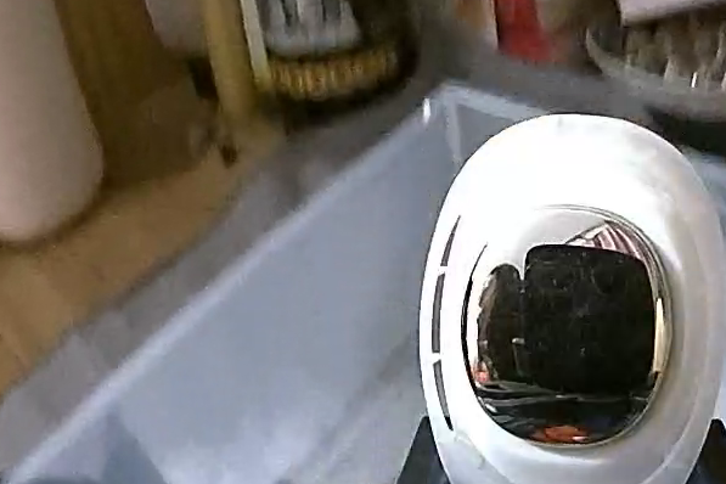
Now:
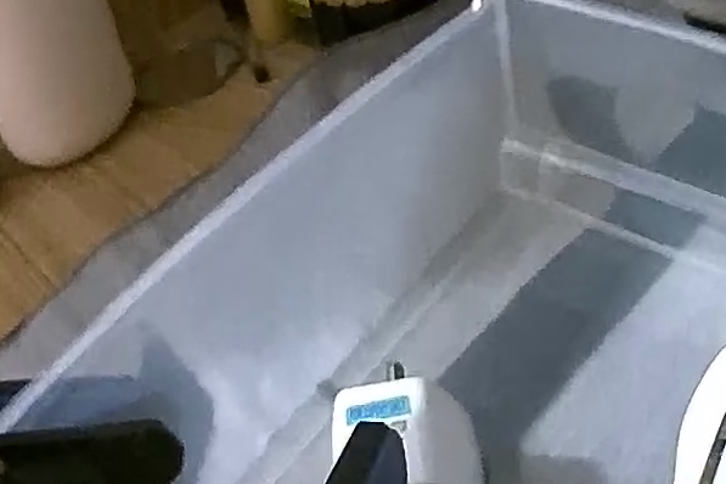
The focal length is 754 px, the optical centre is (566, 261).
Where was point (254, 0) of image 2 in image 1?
[223, 78]
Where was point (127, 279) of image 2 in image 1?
[95, 373]
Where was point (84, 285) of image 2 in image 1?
[53, 368]
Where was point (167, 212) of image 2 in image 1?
[133, 298]
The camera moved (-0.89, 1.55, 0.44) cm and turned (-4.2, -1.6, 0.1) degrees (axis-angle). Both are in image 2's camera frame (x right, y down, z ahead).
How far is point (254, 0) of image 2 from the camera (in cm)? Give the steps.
Match in image 1: (223, 78)
Lens distortion: too large to triangulate
Estimated depth ≈ 38.3 cm
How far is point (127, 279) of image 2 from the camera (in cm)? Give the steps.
Match in image 1: (95, 373)
Lens distortion: too large to triangulate
Estimated depth ≈ 25.6 cm
